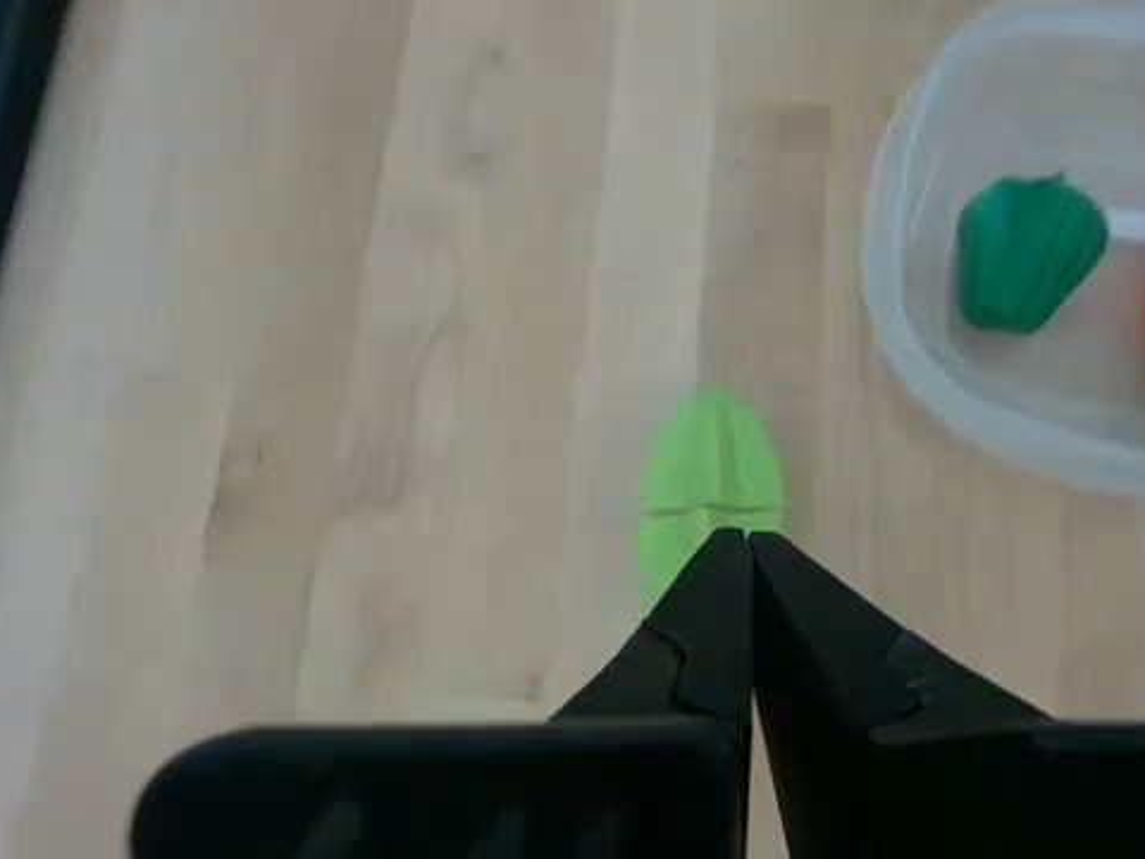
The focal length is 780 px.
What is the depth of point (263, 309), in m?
0.319
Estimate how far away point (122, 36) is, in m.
0.347
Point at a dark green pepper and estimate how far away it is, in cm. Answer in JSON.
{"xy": [1029, 225], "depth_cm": 26.7}
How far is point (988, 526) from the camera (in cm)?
28.8
